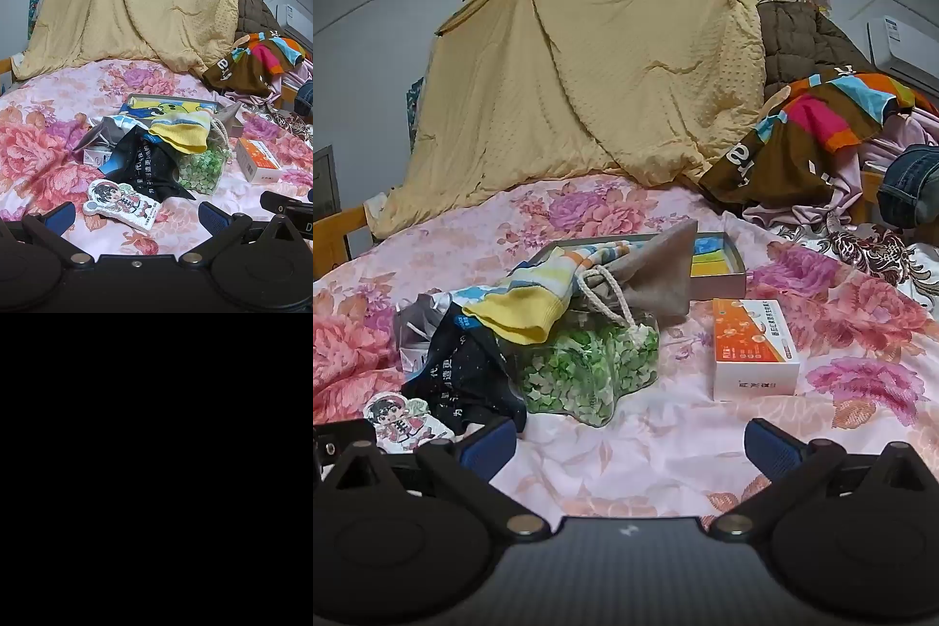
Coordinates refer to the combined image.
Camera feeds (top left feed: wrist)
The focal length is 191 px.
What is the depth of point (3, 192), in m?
0.206
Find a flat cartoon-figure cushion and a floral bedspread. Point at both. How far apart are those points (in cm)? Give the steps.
Flat cartoon-figure cushion: pixel (120, 206), depth ≈ 23.5 cm
Floral bedspread: pixel (15, 144), depth ≈ 26.3 cm
Offset across the image ≈ 19.4 cm
Depth offset = 26.3 - 23.5 = 2.8 cm
Total distance = √(offset across the image² + depth offset²) = √(19.4² + 2.8²) = 19.6 cm
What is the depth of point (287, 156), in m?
0.380
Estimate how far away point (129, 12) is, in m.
0.847
